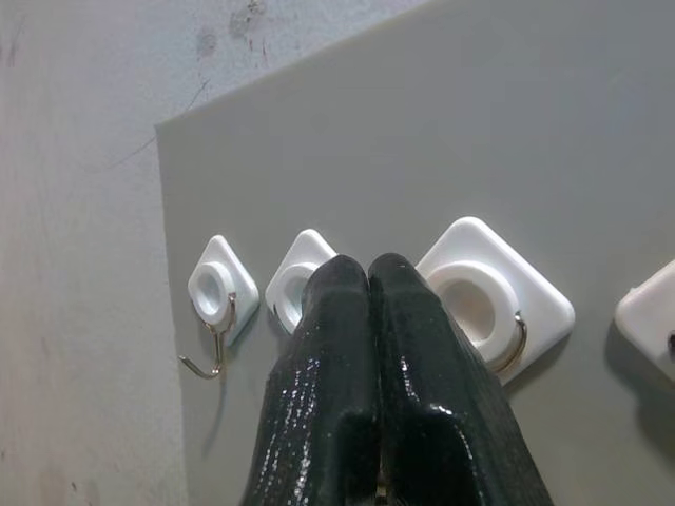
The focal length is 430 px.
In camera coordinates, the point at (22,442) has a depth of 0.461 m.
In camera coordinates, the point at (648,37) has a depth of 0.098 m.
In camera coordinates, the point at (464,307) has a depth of 0.124 m.
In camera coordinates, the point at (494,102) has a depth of 0.121 m.
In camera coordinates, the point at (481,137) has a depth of 0.125 m.
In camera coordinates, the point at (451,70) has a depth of 0.129 m.
